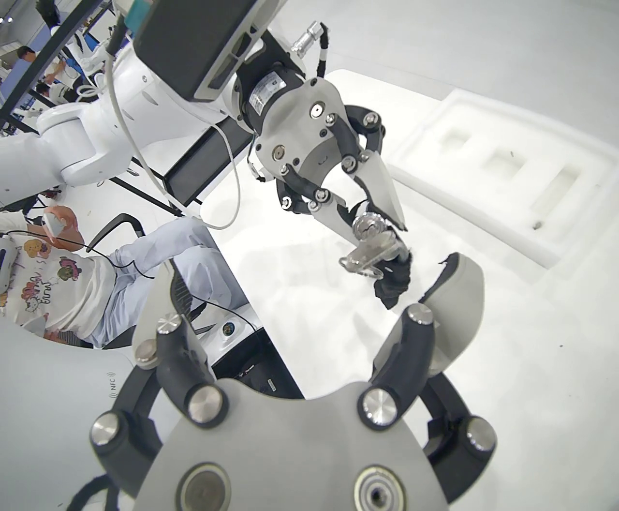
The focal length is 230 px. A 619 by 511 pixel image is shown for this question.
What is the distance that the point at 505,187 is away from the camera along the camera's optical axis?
34.7 centimetres

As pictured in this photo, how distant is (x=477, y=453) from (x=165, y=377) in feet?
0.308

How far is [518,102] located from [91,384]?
1.742m

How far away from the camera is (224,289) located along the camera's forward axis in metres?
0.806

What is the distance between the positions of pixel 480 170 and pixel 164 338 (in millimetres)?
489

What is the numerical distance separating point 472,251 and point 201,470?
44.3cm

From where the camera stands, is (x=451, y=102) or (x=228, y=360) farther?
(x=228, y=360)

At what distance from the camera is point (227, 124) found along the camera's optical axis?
126.3 cm

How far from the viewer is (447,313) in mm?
75

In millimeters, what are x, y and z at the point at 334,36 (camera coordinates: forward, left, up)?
(1840, -287, 1764)

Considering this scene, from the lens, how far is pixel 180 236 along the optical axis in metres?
0.843

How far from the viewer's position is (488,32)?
3.947 feet

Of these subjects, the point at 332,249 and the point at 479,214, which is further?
the point at 332,249

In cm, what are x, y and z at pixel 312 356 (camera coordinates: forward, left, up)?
(41.6, -2.0, -20.4)

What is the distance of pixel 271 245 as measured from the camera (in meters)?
0.545

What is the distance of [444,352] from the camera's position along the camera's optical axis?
76 mm

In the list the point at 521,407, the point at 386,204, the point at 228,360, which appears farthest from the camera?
the point at 228,360
